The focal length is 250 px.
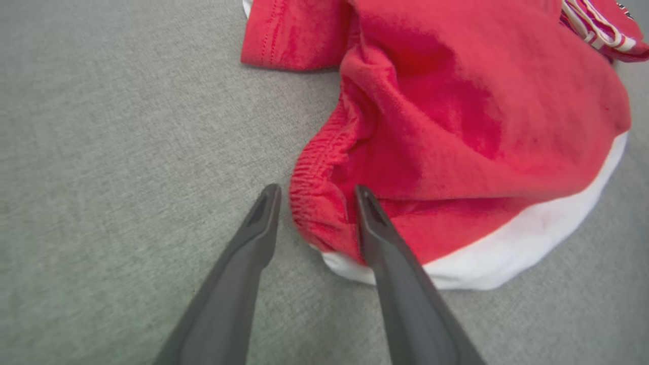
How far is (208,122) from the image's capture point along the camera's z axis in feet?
0.40

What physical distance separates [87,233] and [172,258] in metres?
0.04

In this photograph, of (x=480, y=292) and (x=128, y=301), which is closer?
(x=128, y=301)

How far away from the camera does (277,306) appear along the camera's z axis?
0.310ft

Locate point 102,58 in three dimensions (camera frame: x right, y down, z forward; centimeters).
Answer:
(-12.7, -6.8, 13.4)

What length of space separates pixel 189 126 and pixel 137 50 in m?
0.07

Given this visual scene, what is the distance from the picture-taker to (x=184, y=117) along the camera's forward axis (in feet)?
0.40

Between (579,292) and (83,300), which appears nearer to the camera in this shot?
(83,300)

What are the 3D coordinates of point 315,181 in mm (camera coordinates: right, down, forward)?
(-4, 2, 97)

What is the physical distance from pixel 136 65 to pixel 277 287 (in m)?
0.14

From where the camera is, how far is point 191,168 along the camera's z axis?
0.11 meters

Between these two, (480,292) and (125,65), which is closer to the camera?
(480,292)

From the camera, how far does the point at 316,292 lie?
0.10 meters

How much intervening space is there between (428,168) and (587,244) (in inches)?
5.19

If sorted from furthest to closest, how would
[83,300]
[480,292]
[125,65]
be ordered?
[125,65] → [480,292] → [83,300]

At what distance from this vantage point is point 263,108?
132 millimetres

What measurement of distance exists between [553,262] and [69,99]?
26.6 cm

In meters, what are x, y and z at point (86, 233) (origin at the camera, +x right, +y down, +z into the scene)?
(-0.093, 0.022, 0.093)

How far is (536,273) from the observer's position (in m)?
0.12

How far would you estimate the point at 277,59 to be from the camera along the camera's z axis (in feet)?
0.46

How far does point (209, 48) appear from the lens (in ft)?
0.48

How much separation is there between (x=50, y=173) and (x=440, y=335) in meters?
0.16

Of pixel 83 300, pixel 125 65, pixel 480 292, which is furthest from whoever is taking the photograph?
pixel 125 65
